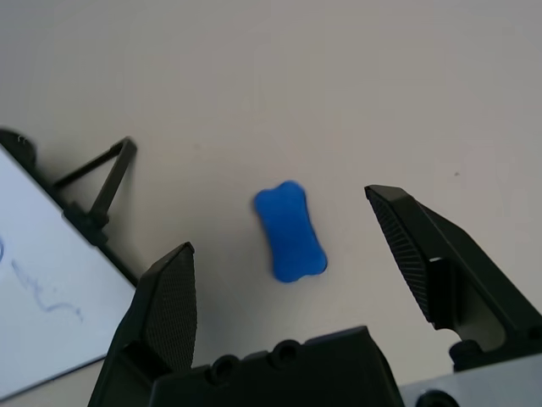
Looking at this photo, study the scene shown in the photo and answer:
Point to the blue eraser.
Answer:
[290,231]

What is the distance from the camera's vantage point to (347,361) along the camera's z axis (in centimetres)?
6.1

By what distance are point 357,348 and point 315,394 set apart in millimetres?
12

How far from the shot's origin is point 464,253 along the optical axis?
0.079 meters

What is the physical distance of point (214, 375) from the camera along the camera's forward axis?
6.6 cm

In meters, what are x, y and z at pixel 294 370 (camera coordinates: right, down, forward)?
(0.005, 0.032, 0.062)

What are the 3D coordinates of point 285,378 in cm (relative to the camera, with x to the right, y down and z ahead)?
(0.4, 3.3, 6.2)

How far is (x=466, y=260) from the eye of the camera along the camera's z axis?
0.254ft

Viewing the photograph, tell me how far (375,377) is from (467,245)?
0.043 meters

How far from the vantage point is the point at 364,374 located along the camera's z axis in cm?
5.9

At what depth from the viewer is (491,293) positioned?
6.9 cm

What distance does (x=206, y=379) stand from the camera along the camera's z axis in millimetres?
65

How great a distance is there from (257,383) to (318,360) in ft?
0.040

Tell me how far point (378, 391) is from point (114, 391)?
5.8 centimetres

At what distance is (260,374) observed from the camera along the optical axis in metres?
0.063
